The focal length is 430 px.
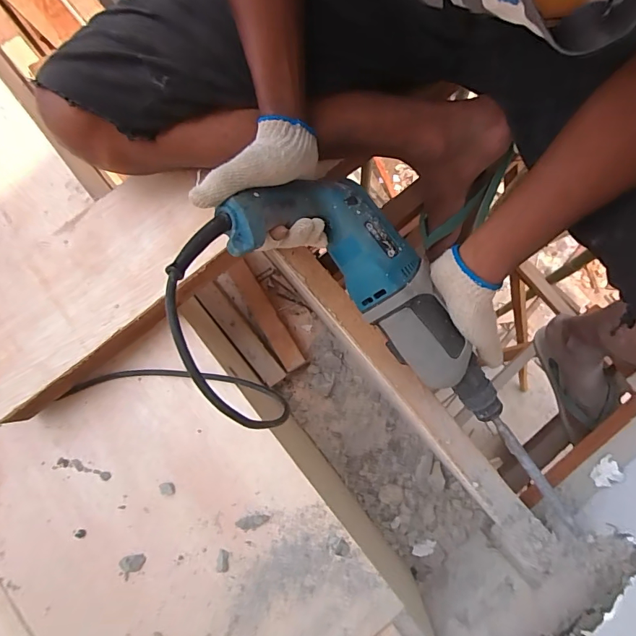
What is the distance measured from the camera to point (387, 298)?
46.5 centimetres

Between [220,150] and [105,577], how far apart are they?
50.8 cm

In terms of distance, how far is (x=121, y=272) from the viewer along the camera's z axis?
0.51m

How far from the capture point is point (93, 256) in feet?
1.68

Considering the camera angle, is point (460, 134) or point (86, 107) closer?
point (86, 107)

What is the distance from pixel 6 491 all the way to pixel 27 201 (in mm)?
381

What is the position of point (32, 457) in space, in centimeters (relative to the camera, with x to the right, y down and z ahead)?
(-34.8, 16.9, 53.8)

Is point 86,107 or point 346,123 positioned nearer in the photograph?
point 86,107

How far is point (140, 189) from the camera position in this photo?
1.714 feet

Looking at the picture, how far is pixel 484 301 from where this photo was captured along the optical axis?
455 mm

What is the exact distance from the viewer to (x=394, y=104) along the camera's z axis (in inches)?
19.15

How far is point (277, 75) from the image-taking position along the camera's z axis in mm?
406

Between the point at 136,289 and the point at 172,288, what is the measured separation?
19.3 cm

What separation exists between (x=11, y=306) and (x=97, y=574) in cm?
32.6

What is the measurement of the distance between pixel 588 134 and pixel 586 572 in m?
0.47

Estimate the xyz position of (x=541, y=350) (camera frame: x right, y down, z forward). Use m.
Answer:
(0.442, 0.061, 0.831)

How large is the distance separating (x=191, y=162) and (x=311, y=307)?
0.37 metres

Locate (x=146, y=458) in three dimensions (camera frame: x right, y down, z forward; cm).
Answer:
(-21.1, 17.1, 53.9)

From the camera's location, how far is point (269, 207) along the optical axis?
1.340 feet

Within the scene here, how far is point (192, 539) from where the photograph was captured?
1.725 ft

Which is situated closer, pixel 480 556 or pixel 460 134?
pixel 460 134

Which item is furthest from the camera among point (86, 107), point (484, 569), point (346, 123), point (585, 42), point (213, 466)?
point (484, 569)

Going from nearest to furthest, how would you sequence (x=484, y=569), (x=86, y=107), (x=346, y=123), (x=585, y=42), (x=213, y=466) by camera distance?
1. (x=585, y=42)
2. (x=86, y=107)
3. (x=346, y=123)
4. (x=213, y=466)
5. (x=484, y=569)
